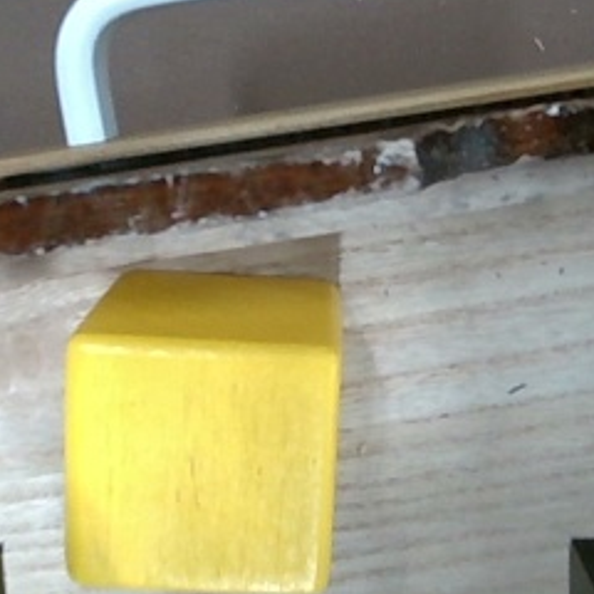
### Would a gripper entering from the left border of the photo reach the yellow block at (x=201, y=377) sooner than one entering from the right border?
Yes

### To reach the yellow block at (x=201, y=377) from the image centre, should the gripper move away from or towards the image's left edge?
Towards

